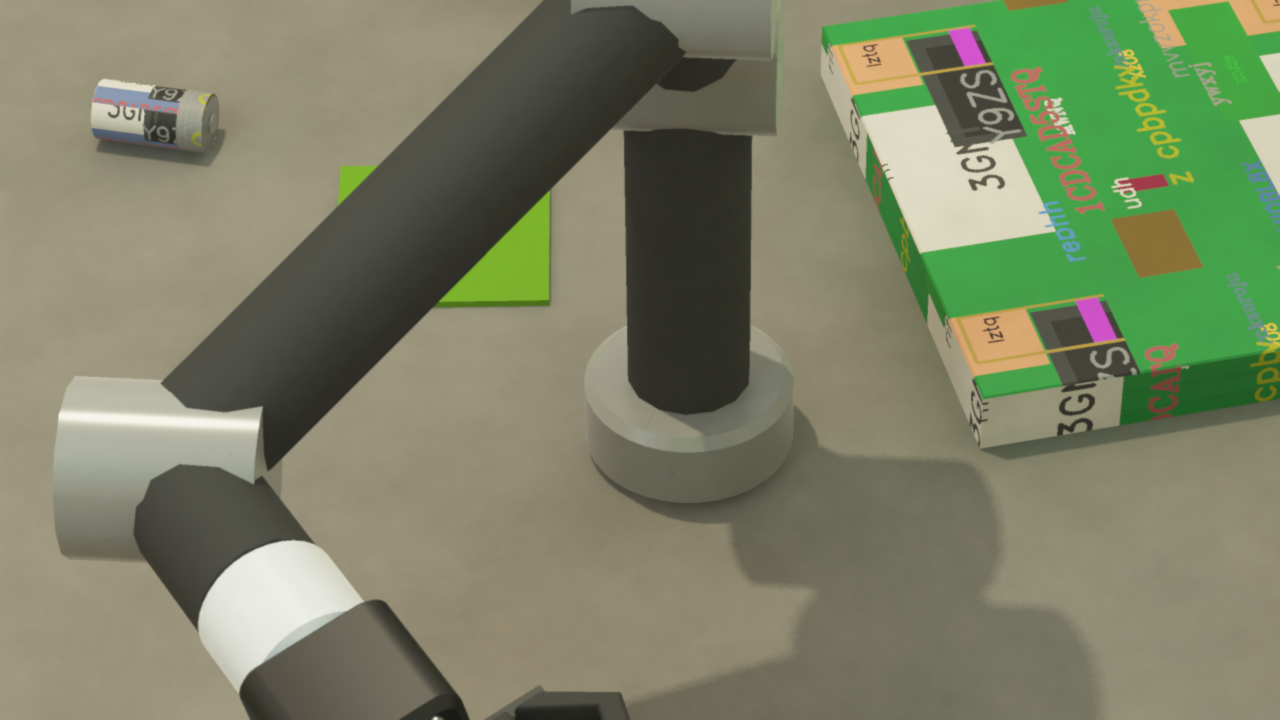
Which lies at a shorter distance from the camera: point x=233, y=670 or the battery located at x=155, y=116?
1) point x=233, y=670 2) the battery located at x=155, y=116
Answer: 1)
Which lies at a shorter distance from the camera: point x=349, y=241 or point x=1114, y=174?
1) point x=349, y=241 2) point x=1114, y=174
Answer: 1)
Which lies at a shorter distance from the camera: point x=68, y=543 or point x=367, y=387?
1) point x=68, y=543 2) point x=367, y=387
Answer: 1)
